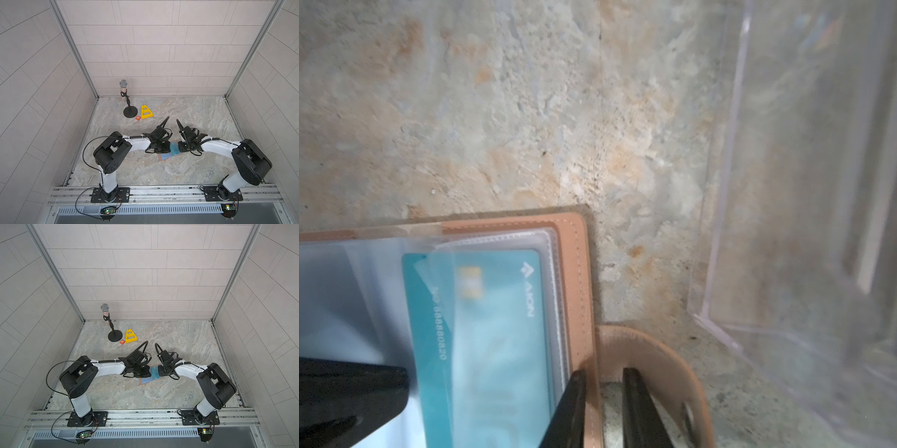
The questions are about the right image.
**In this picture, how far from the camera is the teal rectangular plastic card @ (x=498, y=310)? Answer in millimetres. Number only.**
99

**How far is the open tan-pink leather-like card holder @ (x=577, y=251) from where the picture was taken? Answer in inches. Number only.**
3.7

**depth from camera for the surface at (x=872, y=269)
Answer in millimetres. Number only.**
79

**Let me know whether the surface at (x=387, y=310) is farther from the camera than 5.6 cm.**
Yes.

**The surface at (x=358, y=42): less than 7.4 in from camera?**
Yes.

